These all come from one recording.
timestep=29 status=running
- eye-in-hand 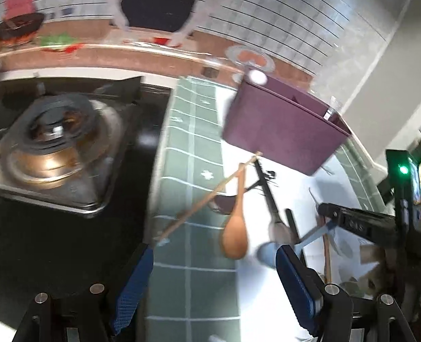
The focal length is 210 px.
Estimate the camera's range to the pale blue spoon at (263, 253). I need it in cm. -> It's about 20.5 cm away.
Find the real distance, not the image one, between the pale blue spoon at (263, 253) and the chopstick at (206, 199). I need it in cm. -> Close to 8.7 cm.
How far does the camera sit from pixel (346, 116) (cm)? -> 49.4 cm.
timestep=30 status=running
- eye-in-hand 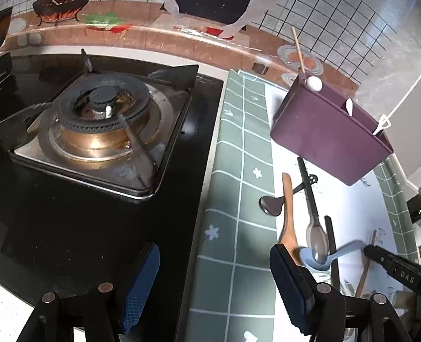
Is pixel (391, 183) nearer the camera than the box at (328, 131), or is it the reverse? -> The box at (328, 131) sits closer.
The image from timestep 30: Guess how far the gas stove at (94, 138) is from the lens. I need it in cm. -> It's about 19.2 cm away.
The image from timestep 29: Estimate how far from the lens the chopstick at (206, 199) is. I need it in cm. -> Depth: 23.1 cm.
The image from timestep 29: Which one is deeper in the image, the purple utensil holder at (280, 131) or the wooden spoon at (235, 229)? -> The purple utensil holder is further away.
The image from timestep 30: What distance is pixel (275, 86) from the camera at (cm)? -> About 43.6 cm.
